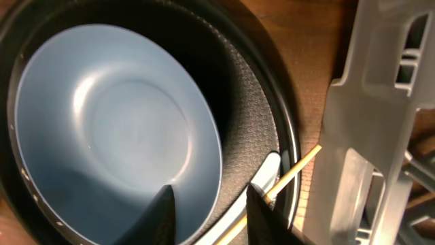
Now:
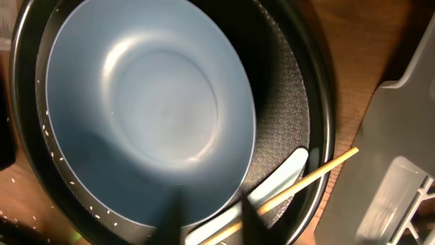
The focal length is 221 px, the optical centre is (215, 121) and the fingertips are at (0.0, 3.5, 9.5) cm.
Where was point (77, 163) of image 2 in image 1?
[59, 203]
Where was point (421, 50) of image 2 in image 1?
[351, 50]
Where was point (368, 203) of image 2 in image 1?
[335, 195]
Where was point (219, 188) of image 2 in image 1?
[200, 203]
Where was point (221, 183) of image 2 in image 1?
[202, 198]
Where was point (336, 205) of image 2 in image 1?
[314, 201]
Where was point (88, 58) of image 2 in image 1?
[56, 98]
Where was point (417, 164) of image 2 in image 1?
[362, 154]
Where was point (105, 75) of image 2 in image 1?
[76, 111]
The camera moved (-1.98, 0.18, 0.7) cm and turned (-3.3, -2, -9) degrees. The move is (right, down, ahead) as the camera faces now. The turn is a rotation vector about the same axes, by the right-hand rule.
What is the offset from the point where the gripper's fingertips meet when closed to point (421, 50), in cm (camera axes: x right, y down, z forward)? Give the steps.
In image 1: (351, 50)
Lens distortion: small
Without the rotation = (351, 50) rotated by (3.3, 2, 9) degrees = (375, 58)
Shift in x = 375 - 421 = -46 px
Pixels from centre = 375 - 215 = 160 px
Depth = (focal length * move right - pixels from centre * move ahead) / shift = (221 * (-1.98) - 160 * 0.7) / (-46) = (-437.58 - 112) / (-46) = -549.58 / (-46) = 11.9 cm
Right of the camera = (x - centre x) * depth / focal length = (421 - 215) * 11.9 / 221 = 11.1 cm
Down from the camera = (y - centre y) * depth / focal length = (50 - 121) * 11.9 / 221 = -3.8 cm
From the fingertips = (right, down, depth) - fingertips = (11.1, -3.8, 11.9) - (0.0, 3.5, 9.5) = (11.1, -7.3, 2.4) cm
Is that point where the fingertips would close? no
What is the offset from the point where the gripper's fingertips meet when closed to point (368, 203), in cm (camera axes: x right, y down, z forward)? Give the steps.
In image 1: (335, 195)
Lens distortion: small
Without the rotation = (335, 195) rotated by (3.3, 2, 9) degrees = (330, 201)
Shift in x = 330 - 368 = -38 px
Pixels from centre = 330 - 215 = 115 px
Depth = (focal length * move right - pixels from centre * move ahead) / shift = (221 * (-1.98) - 115 * 0.7) / (-38) = (-437.58 - 80.5) / (-38) = -518.08 / (-38) = 13.6 cm
Right of the camera = (x - centre x) * depth / focal length = (368 - 215) * 13.6 / 221 = 9.4 cm
Down from the camera = (y - centre y) * depth / focal length = (203 - 121) * 13.6 / 221 = 5.0 cm
From the fingertips = (right, down, depth) - fingertips = (9.4, 5.0, 13.6) - (0.0, 3.5, 9.5) = (9.4, 1.5, 4.1) cm
Is that point where the fingertips would close? no
